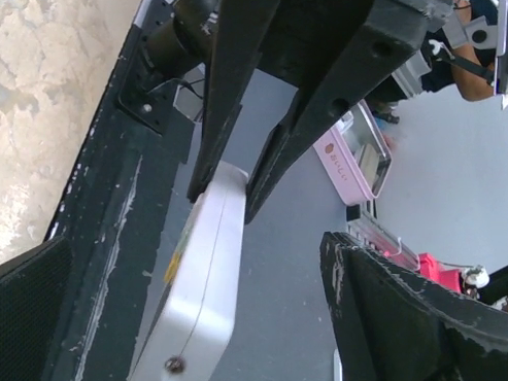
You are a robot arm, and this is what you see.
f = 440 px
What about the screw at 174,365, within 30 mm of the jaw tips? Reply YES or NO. NO
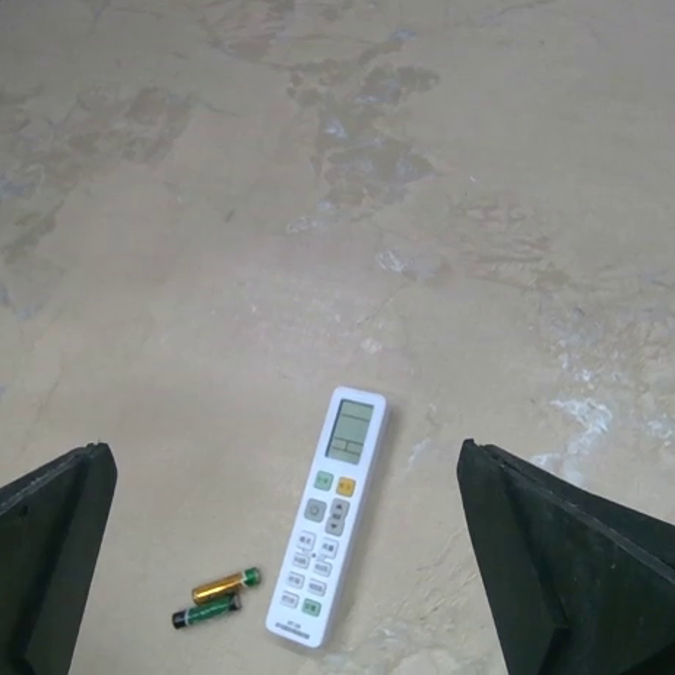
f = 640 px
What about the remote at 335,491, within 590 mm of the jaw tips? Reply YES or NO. YES
